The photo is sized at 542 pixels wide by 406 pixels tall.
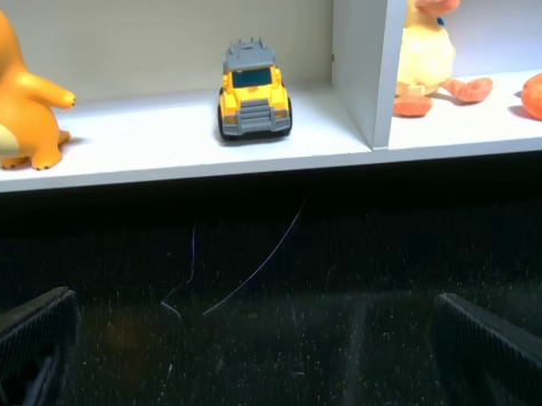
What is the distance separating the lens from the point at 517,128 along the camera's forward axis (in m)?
0.316

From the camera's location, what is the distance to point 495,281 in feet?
1.026

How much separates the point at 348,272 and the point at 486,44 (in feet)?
1.015

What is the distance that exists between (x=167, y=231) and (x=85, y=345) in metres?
0.144

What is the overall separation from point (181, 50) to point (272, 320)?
331 millimetres

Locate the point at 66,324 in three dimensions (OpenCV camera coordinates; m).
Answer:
(-0.053, 0.031, 0.089)

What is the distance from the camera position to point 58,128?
1.034ft

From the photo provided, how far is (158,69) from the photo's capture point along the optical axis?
1.449ft

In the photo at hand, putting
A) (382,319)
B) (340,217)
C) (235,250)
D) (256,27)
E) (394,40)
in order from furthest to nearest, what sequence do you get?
(256,27), (340,217), (235,250), (382,319), (394,40)

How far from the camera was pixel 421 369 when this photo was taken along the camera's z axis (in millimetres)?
249

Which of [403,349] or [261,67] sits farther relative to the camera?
[261,67]

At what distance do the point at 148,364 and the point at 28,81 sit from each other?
24.5 cm

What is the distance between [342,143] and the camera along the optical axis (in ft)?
1.030

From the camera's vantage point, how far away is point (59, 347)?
8.6 centimetres

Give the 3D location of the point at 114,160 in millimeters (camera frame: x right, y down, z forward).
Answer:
(-139, -38, 312)

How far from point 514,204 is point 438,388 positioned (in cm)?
24.2

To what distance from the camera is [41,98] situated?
288mm

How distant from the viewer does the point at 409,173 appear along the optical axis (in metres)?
0.463

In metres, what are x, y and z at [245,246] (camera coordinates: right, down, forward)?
(-0.026, 0.042, 0.357)

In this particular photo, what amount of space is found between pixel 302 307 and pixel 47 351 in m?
0.231

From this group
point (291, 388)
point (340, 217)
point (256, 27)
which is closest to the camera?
point (291, 388)

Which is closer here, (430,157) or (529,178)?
(430,157)

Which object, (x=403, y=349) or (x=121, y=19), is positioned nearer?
(x=403, y=349)
